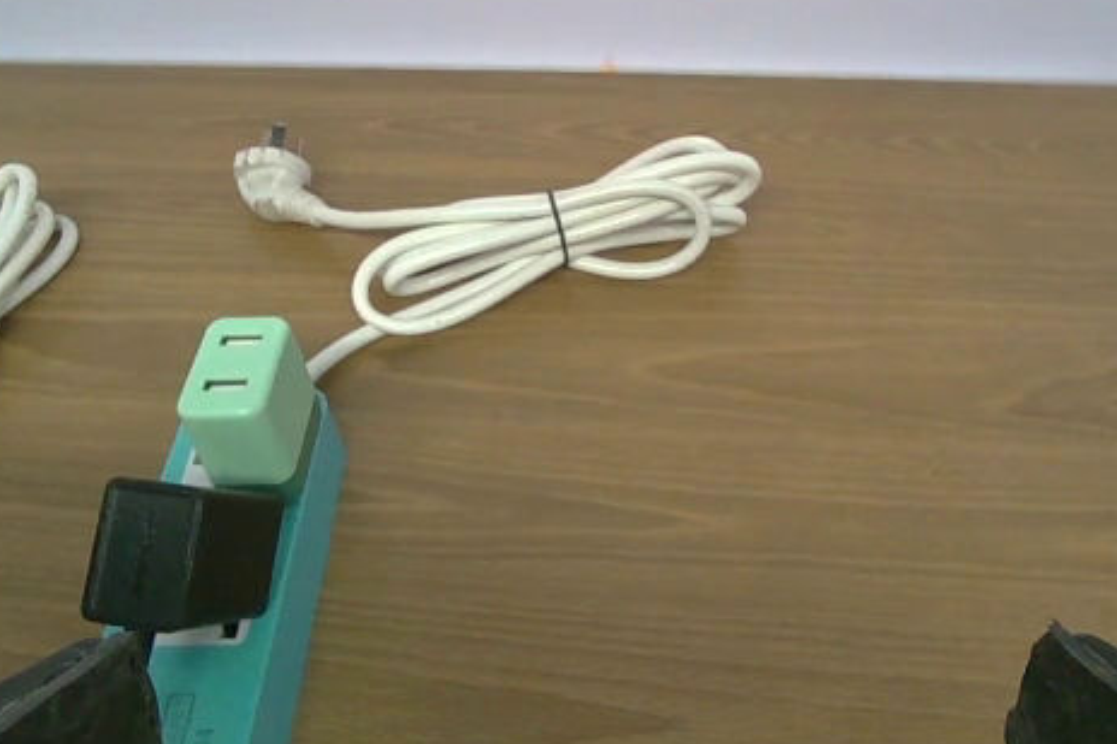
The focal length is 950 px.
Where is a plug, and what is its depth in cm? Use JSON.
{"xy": [273, 174], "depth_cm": 42.3}
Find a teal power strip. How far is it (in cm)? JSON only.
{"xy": [229, 682], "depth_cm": 25.2}
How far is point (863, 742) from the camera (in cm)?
26.8
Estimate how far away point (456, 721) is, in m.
0.28
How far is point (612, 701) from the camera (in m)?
0.28
